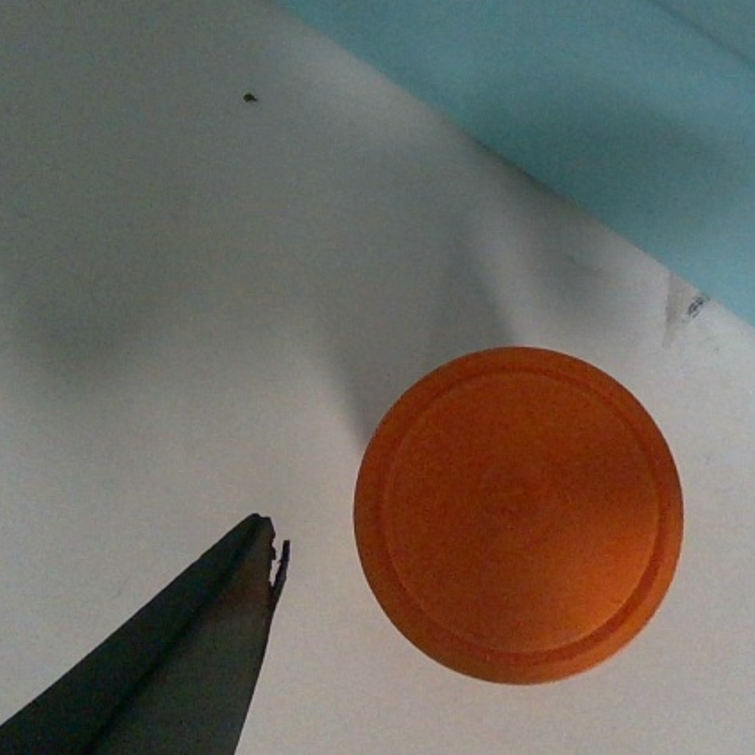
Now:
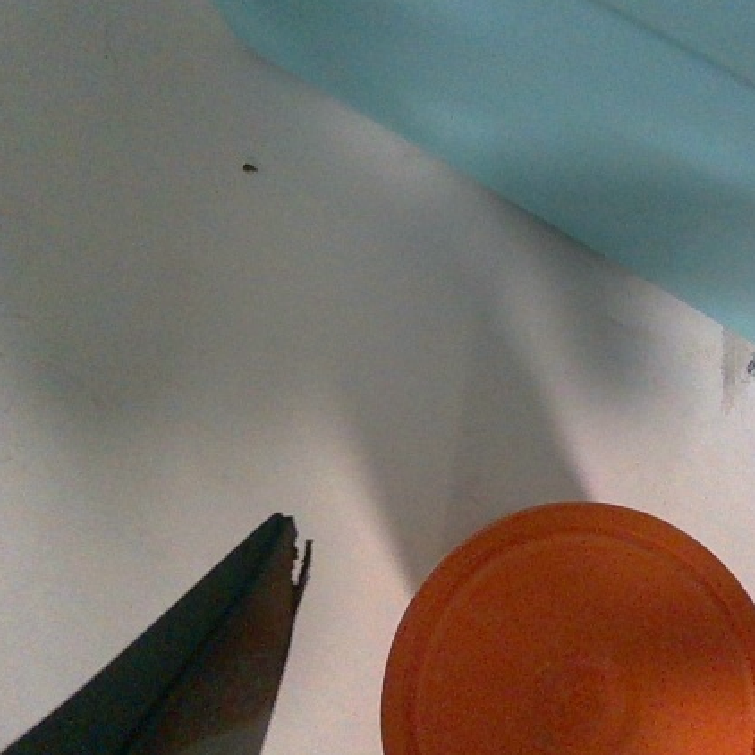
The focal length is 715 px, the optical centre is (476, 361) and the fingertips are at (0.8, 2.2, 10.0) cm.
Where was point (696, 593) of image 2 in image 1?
[622, 431]
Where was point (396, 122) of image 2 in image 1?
[389, 66]
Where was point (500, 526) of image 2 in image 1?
[468, 359]
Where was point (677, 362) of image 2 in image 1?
[626, 299]
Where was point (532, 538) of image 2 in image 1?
[494, 372]
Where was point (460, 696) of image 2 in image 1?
[421, 491]
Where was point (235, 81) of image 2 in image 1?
[241, 17]
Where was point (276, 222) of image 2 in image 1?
[271, 150]
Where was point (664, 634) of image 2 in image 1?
[593, 460]
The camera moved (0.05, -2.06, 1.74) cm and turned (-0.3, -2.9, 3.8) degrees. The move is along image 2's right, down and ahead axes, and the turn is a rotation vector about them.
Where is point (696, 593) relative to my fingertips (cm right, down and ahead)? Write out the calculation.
Match in image 1: (622, 431)
Lens distortion: small
Corrected for the turn = (622, 431) rotated by (0.3, 2.9, -3.8) degrees = (664, 417)
Parallax in y = 417 - 593 = -176 px
Pixels from centre = 417 - 361 = 56 px
Depth = (focal length × move down - pixels from centre × move ahead) / parallax = (715 × (-2.06) - 56 × 1.74) / (-176) = (-1472.9 - 97.44) / (-176) = -1570.34 / (-176) = 8.9 cm
Right of the camera = (x - centre x) × depth / focal length = (696 - 476) × 8.9 / 715 = 2.7 cm
Down from the camera = (y - centre y) × depth / focal length = (593 - 361) × 8.9 / 715 = 2.9 cm
From the fingertips = (right, down, depth) - fingertips = (2.7, 2.9, 8.9) - (0.8, 2.2, 10.0) = (1.9, 0.7, -1.1) cm
Would closing now pinch that exact spot? yes
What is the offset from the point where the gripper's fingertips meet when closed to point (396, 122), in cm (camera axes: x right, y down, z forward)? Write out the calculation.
Match in image 1: (389, 66)
Lens distortion: small
Corrected for the turn = (389, 66) rotated by (0.3, 2.9, -3.8) degrees = (406, 68)
Parallax in y = 68 - 122 = -54 px
Pixels from centre = 68 - 361 = -293 px
Depth = (focal length × move down - pixels from centre × move ahead) / parallax = (715 × (-2.06) - (-293) × 1.74) / (-54) = (-1472.9 - (-509.82)) / (-54) = -963.08 / (-54) = 17.8 cm
Right of the camera = (x - centre x) × depth / focal length = (396 - 476) × 17.8 / 715 = -2.0 cm
Down from the camera = (y - centre y) × depth / focal length = (122 - 361) × 17.8 / 715 = -5.9 cm
From the fingertips = (right, down, depth) - fingertips = (-2.0, -5.9, 17.8) - (0.8, 2.2, 10.0) = (-2.8, -8.1, 7.8) cm
Would closing now pinch that exact spot? no
